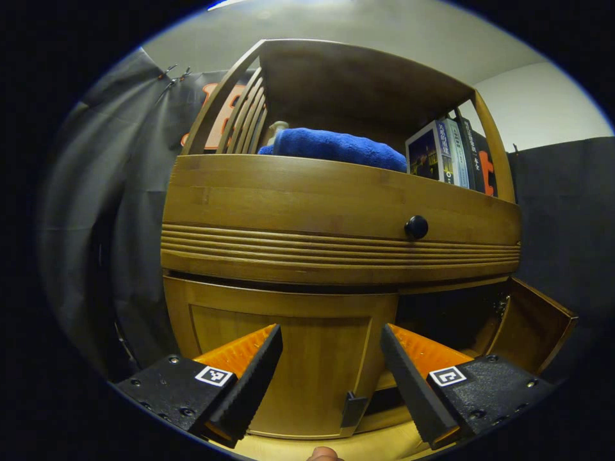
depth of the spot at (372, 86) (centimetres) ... 39
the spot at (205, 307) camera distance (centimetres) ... 18
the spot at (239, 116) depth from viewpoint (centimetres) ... 36
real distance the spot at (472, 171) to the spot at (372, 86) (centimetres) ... 36
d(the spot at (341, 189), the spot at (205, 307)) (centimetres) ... 20
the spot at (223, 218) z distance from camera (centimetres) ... 18
